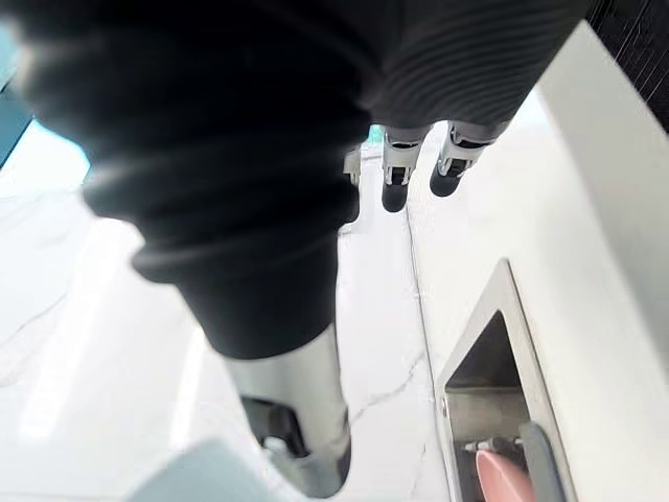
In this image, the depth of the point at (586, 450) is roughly 128 mm.
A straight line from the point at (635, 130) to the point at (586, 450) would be 135 mm long.
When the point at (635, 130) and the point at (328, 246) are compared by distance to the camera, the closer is the point at (328, 246).
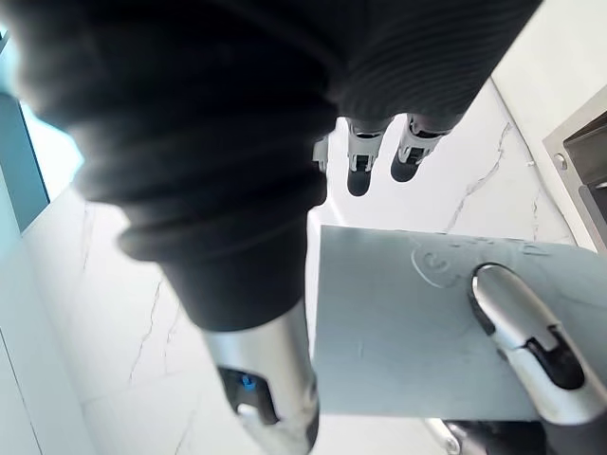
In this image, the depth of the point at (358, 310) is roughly 97 mm.
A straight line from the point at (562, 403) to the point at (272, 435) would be 69 mm long.
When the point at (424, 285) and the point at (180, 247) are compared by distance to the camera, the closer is the point at (180, 247).
